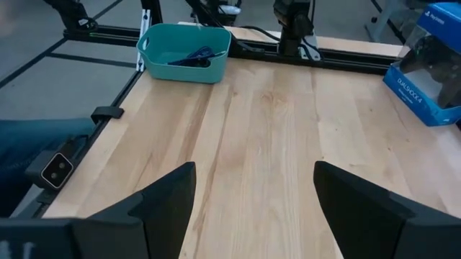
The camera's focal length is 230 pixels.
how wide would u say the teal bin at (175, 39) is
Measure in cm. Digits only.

19.9

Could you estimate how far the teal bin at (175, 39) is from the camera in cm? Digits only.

58.6

